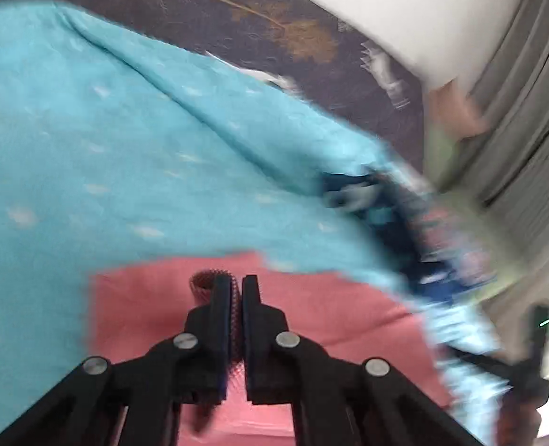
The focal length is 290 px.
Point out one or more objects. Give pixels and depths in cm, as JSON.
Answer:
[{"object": "pink woven garment", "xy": [153, 314], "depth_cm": 17.7}, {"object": "turquoise star-print quilt", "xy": [34, 147], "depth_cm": 25.0}]

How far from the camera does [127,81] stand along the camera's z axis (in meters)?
0.47

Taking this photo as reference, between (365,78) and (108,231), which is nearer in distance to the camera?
(108,231)

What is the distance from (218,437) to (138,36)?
2.390 feet

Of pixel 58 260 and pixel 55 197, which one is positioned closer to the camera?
pixel 58 260

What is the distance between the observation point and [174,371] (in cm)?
6.7

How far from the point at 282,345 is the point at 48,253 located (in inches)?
8.24

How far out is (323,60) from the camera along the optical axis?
0.85 metres

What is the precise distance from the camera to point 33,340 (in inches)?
5.26

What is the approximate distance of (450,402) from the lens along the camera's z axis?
25.9 cm

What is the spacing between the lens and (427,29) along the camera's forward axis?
1055mm

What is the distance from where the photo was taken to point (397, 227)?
436 mm

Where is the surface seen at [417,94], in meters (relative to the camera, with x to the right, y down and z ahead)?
(0.660, -0.556, 1.107)

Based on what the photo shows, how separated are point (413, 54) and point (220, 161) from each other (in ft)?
4.04

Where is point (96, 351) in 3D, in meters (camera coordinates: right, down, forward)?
(-0.104, 0.080, 0.140)

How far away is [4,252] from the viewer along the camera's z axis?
0.538 ft

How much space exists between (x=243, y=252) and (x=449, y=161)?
1.46 meters

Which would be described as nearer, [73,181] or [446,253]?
[73,181]
